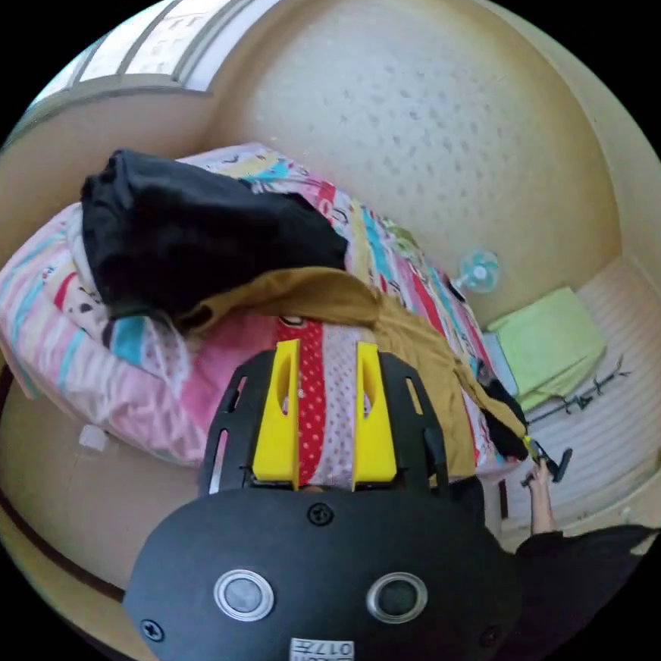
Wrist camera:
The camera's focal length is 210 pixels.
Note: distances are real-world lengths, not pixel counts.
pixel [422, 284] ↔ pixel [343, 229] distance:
548mm
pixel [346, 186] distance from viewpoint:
1302mm
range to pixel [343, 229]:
896mm
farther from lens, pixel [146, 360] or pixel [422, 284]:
pixel [422, 284]
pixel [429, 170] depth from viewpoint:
1147mm
